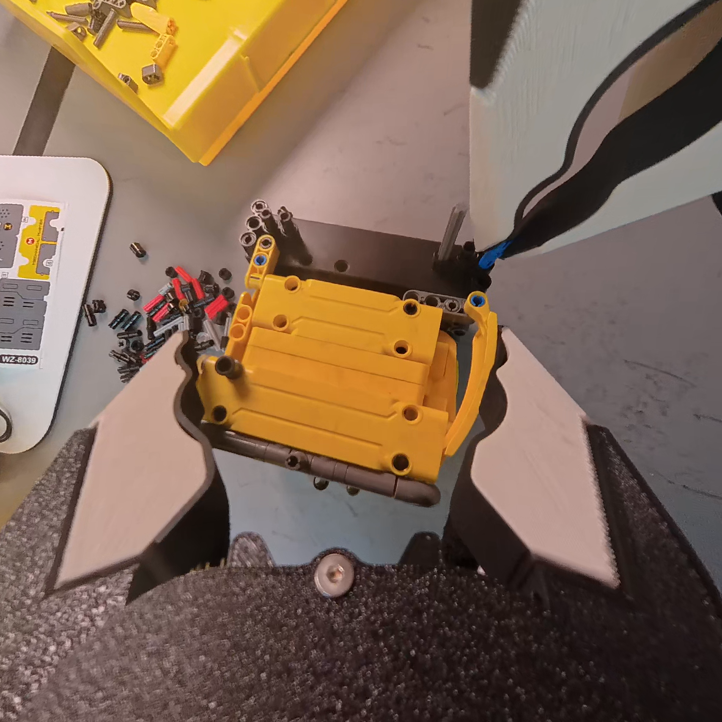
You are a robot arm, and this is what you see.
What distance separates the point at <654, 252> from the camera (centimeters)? It's 20.0cm away.
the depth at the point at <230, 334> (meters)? Maybe 0.134m.
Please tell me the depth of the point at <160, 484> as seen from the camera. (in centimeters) Looks like 6.8cm.
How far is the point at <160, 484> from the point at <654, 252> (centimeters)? I get 25.9cm.
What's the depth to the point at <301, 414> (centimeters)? 11.7cm.
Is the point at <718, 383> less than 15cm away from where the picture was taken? No.
